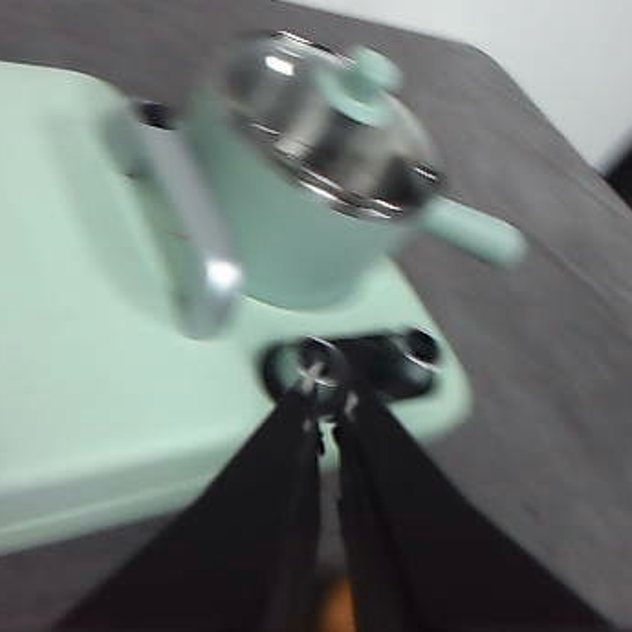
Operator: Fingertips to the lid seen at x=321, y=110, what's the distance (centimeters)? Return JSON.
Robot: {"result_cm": 35.7}
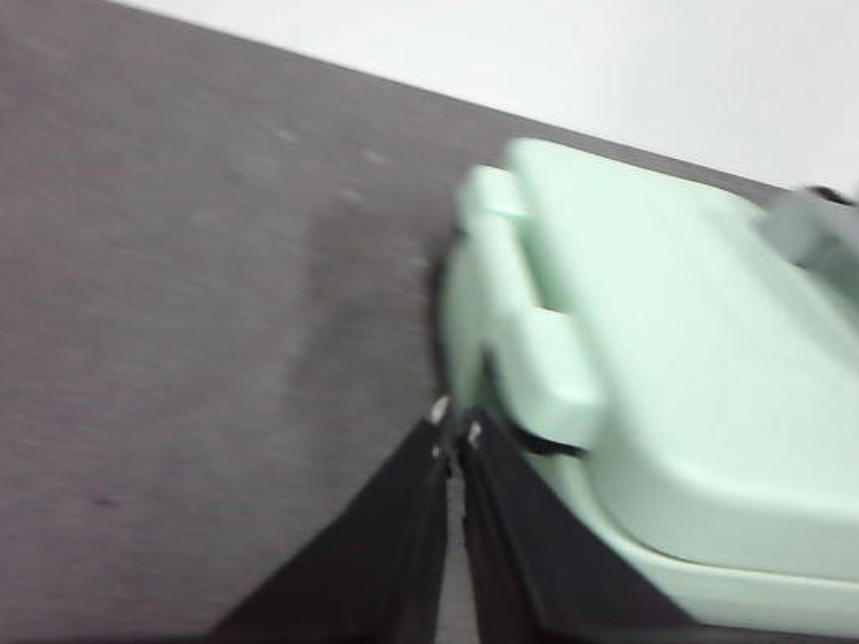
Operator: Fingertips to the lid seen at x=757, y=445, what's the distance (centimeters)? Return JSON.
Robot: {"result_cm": 14.6}
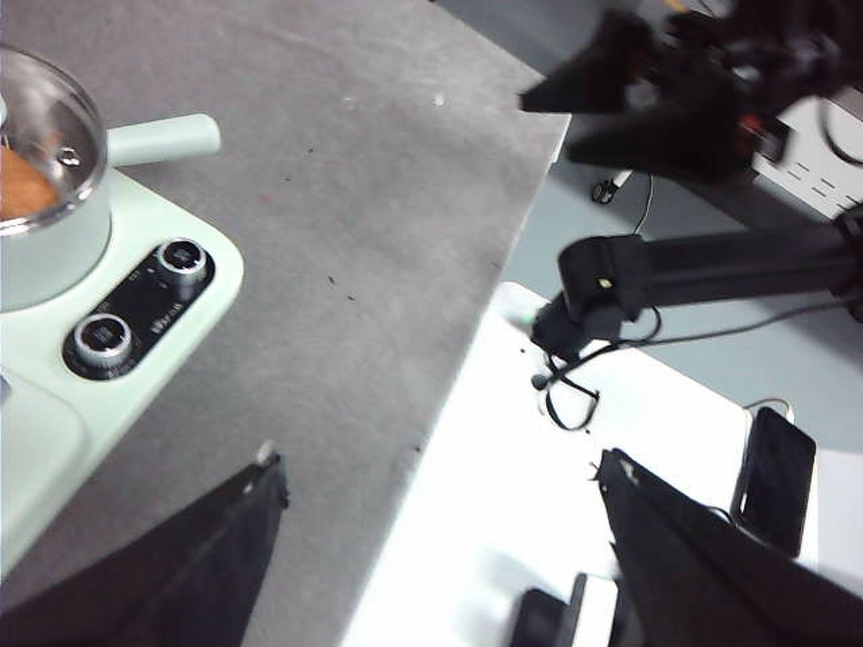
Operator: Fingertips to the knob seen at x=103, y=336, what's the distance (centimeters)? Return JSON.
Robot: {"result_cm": 37.1}
